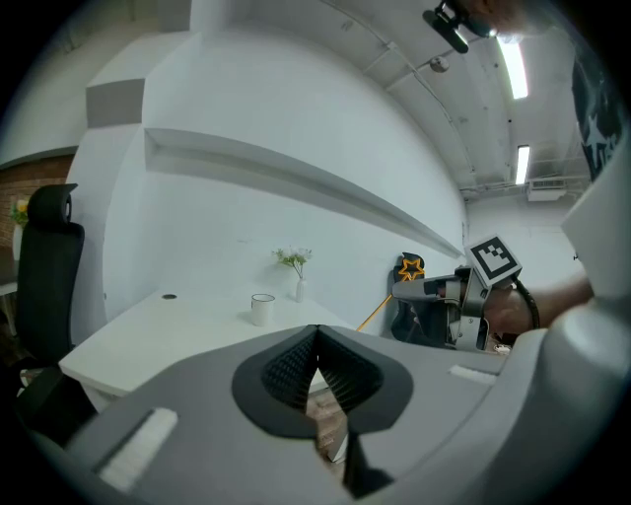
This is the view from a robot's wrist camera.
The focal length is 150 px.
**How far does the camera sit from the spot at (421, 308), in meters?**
0.198

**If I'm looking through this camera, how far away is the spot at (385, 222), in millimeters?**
1284

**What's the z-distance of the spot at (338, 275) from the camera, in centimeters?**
102.1

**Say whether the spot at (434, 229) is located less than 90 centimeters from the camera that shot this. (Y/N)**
N

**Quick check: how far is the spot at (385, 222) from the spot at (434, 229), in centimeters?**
87.8

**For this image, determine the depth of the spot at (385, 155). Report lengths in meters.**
1.060

